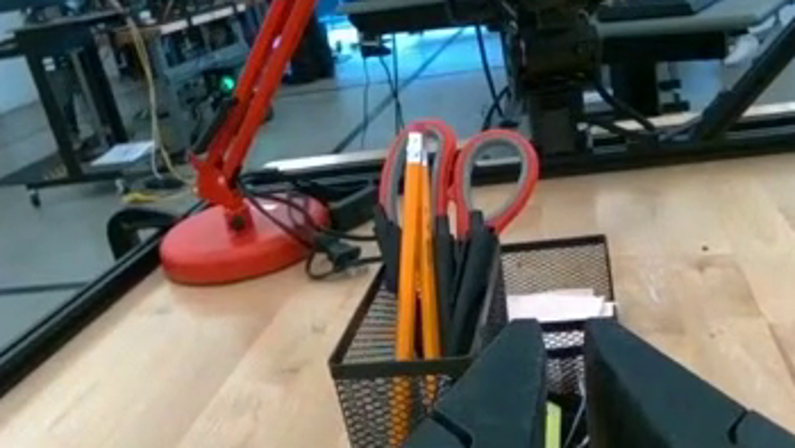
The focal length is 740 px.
**Gripper needs to go left or right to reach the red-handled scissors at (459, 160)? Reply in plain English.**
From the hand's current position, the red-handled scissors at (459, 160) is to the left.

**Gripper needs to go left or right to reach the organizer at (564, 262)? Reply in plain English.**
From the hand's current position, the organizer at (564, 262) is to the right.

**How far to go forward till I'm level with the red-handled scissors at (459, 160), in cm? Reply in plain English.**
In the gripper's forward direction, the gap from the tips to the red-handled scissors at (459, 160) measures 23.2 centimeters.

**Would the gripper still be short of the organizer at (564, 262) after advancing 43 centimeters in the direction it points?**
no

